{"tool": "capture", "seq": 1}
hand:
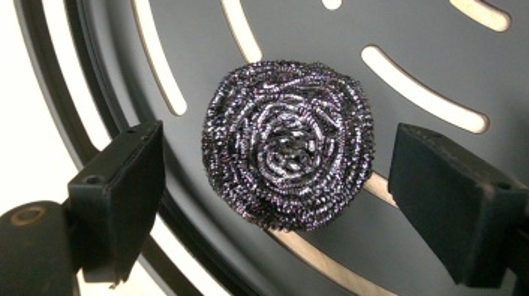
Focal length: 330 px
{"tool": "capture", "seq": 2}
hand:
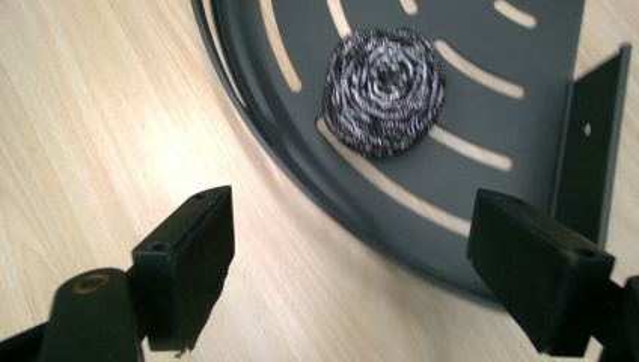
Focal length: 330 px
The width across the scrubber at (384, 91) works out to 2 inches.
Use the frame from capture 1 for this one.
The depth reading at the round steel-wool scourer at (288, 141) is 4 inches.
